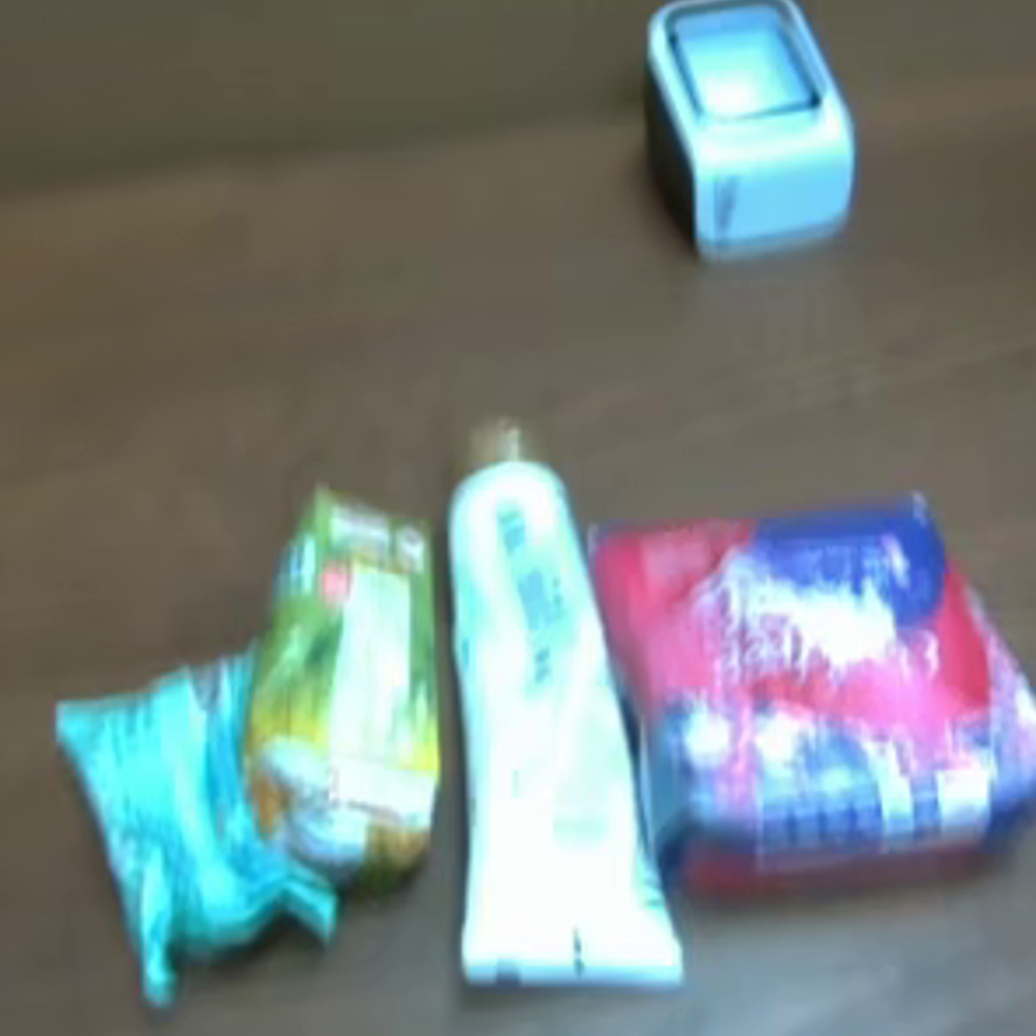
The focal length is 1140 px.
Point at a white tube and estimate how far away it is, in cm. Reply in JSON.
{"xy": [568, 925], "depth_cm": 36.1}
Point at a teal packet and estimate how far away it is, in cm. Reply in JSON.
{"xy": [211, 880], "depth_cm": 36.5}
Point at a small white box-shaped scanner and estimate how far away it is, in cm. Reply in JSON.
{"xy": [747, 124], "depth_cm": 60.0}
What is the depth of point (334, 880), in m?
0.375
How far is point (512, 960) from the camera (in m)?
0.351
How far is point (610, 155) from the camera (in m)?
0.704
